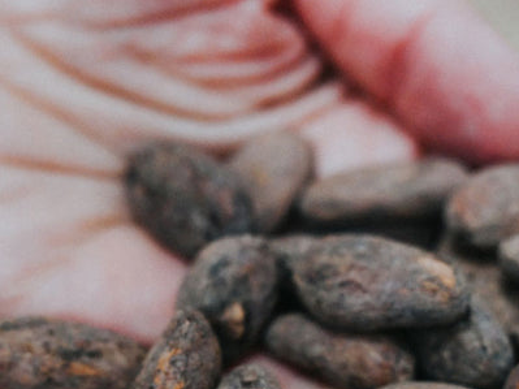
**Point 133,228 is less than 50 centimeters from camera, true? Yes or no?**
yes

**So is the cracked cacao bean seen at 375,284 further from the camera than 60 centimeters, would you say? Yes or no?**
no

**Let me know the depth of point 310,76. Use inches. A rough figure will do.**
Close to 11 inches.

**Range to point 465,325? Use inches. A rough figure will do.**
It's about 9 inches away.

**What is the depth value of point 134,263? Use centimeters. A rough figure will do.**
It's 25 centimeters away.

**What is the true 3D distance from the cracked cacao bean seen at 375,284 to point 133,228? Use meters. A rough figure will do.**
About 0.05 meters, straight-line.

